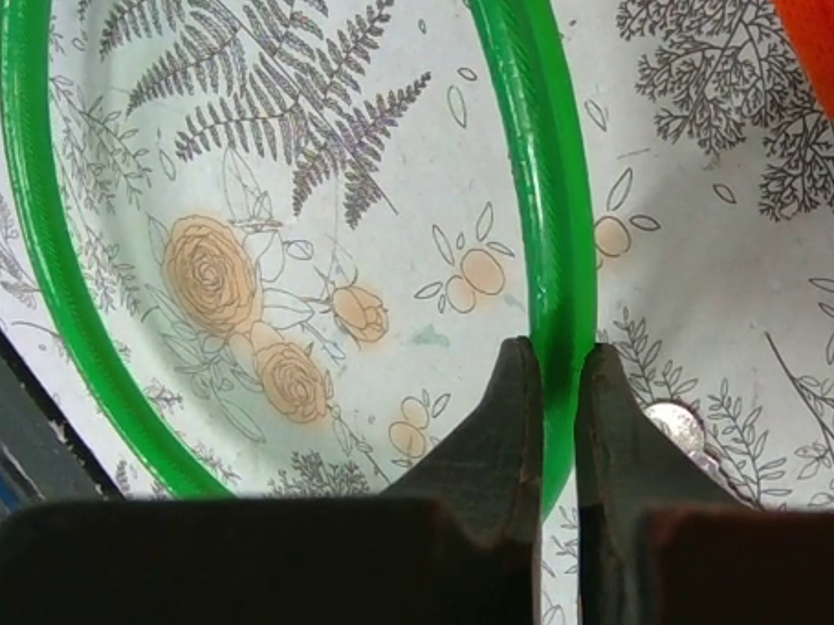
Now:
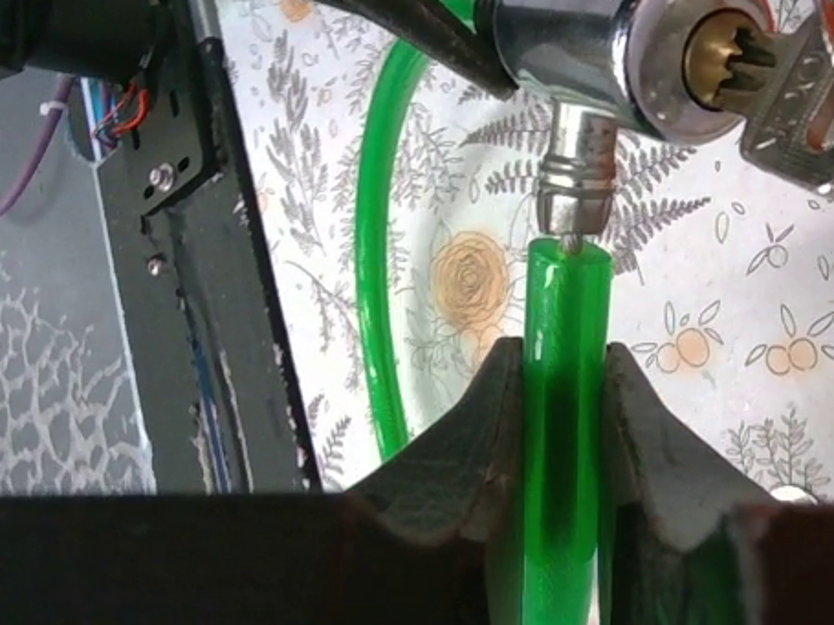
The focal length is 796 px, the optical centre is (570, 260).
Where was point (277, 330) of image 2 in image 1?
[44, 405]
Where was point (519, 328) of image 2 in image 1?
[288, 315]
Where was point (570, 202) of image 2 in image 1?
moved
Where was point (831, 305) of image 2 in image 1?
[622, 161]
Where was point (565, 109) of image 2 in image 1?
moved
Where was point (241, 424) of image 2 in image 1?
hidden
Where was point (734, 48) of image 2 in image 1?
moved
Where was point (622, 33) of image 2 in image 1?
moved
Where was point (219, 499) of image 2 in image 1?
on the gripper
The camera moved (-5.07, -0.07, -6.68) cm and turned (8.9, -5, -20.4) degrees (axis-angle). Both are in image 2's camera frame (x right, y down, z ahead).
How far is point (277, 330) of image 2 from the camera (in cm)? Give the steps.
In image 1: (44, 405)
Lens distortion: small
With the camera's turn undone = (44, 405) rotated by (-8.9, 5, 20.4) degrees = (90, 345)
Disparity in x = 90 - 277 = -187 px
Pixels from centre = 90 - 570 = -480 px
Depth = (focal length × move right - pixels from centre × move ahead) / disparity = (796 × (-5.07) - (-480) × (-6.68)) / (-187) = (-4035.72 - 3206.4) / (-187) = -7242.12 / (-187) = 38.7 cm
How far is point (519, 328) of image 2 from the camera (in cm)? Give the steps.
In image 1: (288, 315)
Lens distortion: small
With the camera's turn undone = (288, 315) rotated by (-8.9, 5, 20.4) degrees = (337, 346)
Disparity in x = 337 - 519 = -182 px
Pixels from centre = 337 - 570 = -233 px
Depth = (focal length × move right - pixels from centre × move ahead) / disparity = (796 × (-5.07) - (-233) × (-6.68)) / (-182) = (-4035.72 - 1556.44) / (-182) = -5592.16 / (-182) = 30.7 cm
